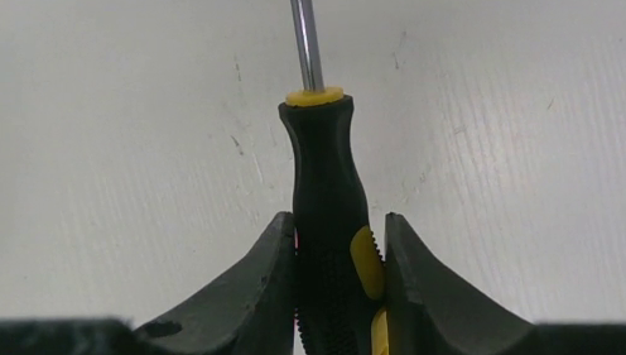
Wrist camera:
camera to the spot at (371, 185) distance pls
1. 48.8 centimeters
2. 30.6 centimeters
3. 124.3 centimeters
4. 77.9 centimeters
2
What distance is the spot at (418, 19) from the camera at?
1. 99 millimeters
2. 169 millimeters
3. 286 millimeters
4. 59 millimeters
3
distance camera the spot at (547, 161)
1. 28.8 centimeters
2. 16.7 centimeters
1
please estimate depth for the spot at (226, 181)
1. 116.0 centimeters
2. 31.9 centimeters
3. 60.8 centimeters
2
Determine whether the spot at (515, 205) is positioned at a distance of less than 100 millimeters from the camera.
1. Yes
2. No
2
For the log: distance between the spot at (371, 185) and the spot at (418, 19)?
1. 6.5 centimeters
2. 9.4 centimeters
2
